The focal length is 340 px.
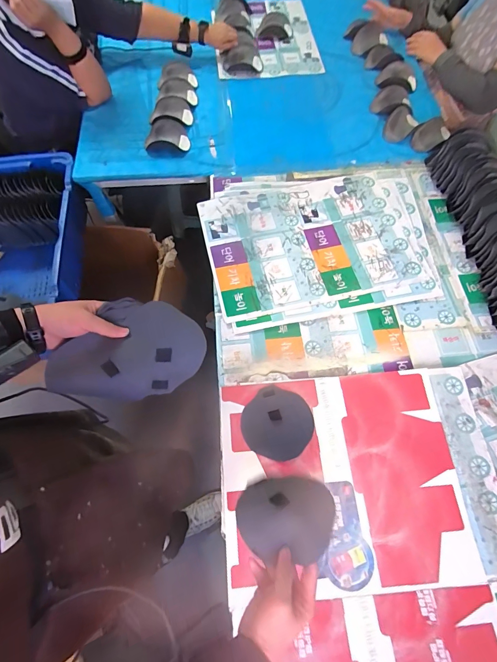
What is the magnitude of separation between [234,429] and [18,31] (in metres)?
1.36

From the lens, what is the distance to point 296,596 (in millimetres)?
461

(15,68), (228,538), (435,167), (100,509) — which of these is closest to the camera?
(100,509)

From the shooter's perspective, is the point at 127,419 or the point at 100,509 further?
the point at 127,419

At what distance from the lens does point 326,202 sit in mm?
991

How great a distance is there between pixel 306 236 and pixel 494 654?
0.94 meters

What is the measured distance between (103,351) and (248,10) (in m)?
1.72

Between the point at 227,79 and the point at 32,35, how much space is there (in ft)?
2.08

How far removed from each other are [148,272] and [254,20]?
1.20 m

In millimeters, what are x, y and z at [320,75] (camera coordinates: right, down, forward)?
(286, -1008, 1325)

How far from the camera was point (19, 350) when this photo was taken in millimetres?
438

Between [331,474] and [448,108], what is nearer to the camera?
[331,474]

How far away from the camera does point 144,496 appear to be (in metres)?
0.59

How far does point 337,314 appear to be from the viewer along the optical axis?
83.9cm

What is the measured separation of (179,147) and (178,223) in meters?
0.77

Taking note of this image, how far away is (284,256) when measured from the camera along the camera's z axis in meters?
0.91

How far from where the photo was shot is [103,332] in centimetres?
52.5

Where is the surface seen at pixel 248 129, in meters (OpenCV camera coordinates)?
(0.001, -0.678, 1.129)

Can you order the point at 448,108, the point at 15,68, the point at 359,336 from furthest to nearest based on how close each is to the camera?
the point at 448,108, the point at 15,68, the point at 359,336

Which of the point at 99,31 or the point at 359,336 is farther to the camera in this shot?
the point at 99,31

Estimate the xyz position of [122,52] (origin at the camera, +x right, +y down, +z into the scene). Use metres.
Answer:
(-0.497, -1.098, 1.321)

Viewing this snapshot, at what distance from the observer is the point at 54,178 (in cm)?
107.1

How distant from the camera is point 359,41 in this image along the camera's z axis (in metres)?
1.41
